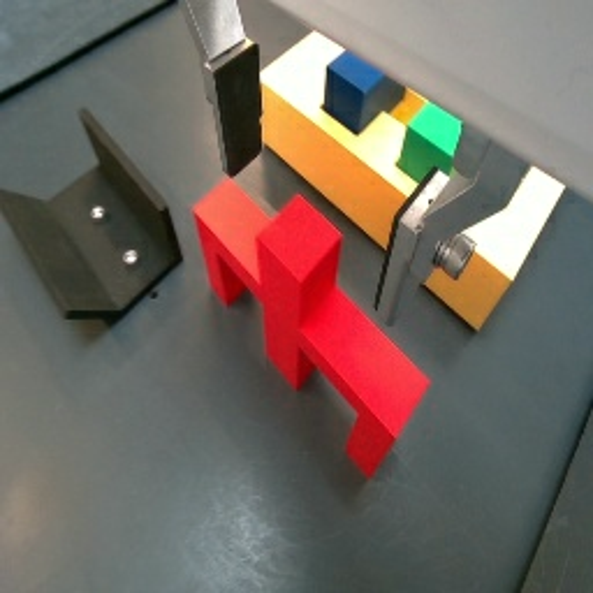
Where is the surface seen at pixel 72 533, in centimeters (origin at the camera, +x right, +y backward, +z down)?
(-12.9, -21.2, 10.6)

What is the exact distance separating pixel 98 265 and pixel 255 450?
0.550 ft

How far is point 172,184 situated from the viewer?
0.330m

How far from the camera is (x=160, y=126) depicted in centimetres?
36.3

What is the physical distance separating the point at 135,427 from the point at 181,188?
165 mm

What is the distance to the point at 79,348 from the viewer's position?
10.30 inches

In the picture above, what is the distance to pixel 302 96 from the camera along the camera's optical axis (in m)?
0.295

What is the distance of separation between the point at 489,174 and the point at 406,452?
173mm

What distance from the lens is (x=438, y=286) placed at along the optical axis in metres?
0.268

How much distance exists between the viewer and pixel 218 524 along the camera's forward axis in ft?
0.703

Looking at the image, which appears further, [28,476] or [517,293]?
[517,293]

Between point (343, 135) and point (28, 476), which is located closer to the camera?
point (28, 476)

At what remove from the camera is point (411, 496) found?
22.1 centimetres

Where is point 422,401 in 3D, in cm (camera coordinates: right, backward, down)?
(9.0, -24.5, 5.4)

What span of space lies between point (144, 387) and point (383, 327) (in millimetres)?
173

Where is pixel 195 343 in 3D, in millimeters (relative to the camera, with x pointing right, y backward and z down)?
(-69, -264, 26)

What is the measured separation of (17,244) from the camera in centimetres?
30.2

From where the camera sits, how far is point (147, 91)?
1.270ft

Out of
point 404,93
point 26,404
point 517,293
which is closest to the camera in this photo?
point 26,404

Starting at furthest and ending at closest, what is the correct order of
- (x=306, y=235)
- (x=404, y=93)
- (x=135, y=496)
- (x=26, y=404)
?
(x=404, y=93)
(x=26, y=404)
(x=135, y=496)
(x=306, y=235)

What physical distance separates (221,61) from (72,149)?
277 mm

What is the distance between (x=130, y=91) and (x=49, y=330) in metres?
0.220

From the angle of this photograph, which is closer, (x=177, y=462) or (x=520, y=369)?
(x=177, y=462)
